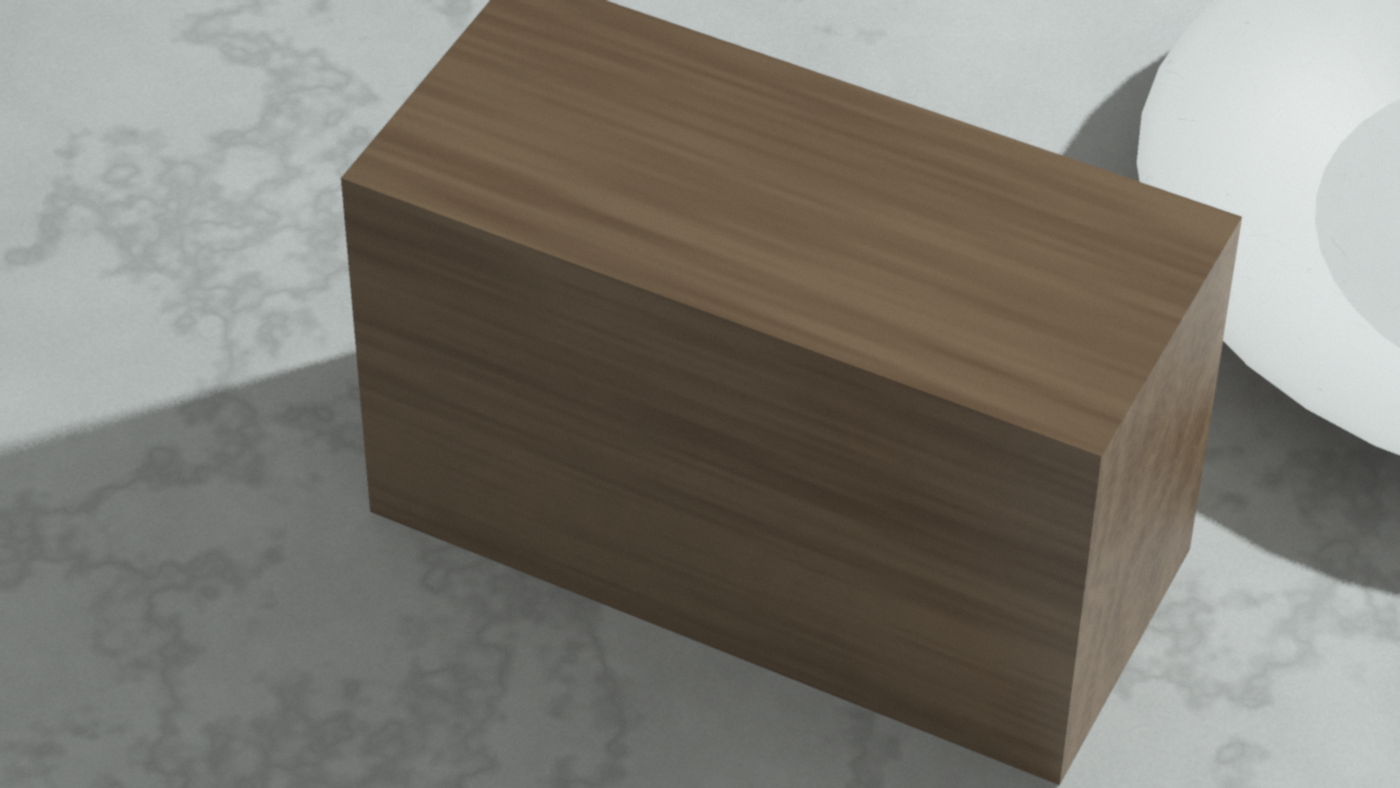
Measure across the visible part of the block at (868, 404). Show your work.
Physical size ~ 16.0 cm
Edge pixels: (345, 227), (1194, 515)
Size in pixels = sqrt((1194 - 345)**2 + (515 - 227)**2) = 897 px
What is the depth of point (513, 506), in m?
0.658
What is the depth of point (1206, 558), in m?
0.674
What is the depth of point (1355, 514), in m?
0.681
